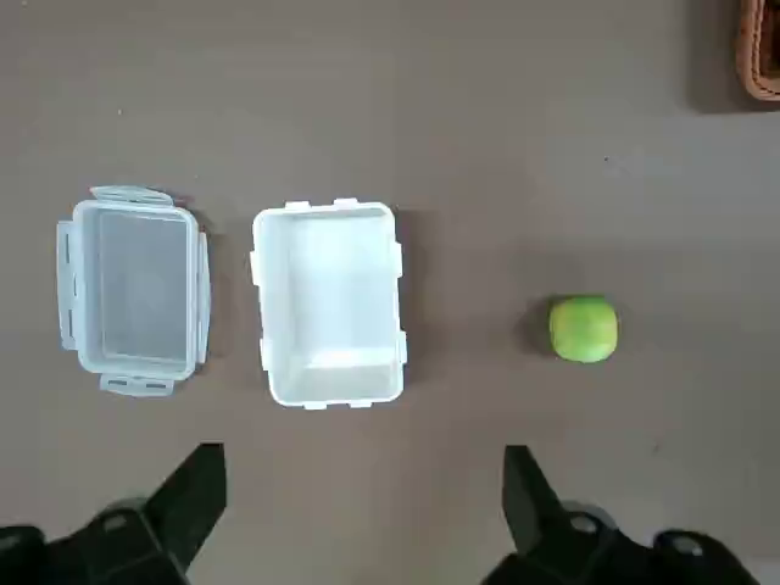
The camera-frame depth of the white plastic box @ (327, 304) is 61.6 centimeters.
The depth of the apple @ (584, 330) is 54.9 centimeters.
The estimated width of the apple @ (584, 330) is 7.8 centimeters.
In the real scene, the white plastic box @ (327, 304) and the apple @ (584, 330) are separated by 31.7 centimeters, point to point.
